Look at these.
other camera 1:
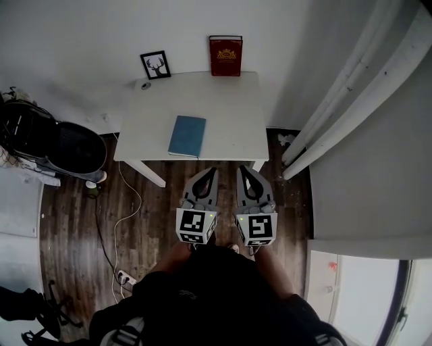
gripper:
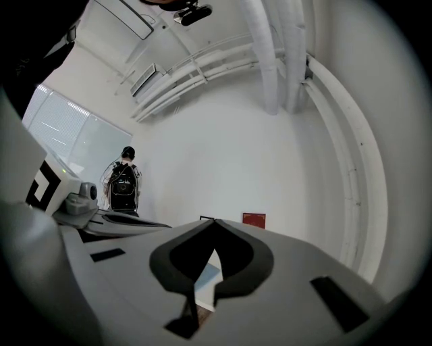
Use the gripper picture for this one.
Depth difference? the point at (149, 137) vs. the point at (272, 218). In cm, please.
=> 133.4 cm.
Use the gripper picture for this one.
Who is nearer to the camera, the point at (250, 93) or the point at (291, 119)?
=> The point at (291, 119).
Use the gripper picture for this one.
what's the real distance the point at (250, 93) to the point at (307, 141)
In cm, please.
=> 92.8 cm.
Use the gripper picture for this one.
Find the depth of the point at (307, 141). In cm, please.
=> 68.2 cm.
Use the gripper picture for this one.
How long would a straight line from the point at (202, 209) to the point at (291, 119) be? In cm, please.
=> 123.6 cm.
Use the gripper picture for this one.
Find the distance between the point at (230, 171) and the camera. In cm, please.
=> 92.7 cm.
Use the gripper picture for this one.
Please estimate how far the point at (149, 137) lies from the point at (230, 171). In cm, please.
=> 209.4 cm.
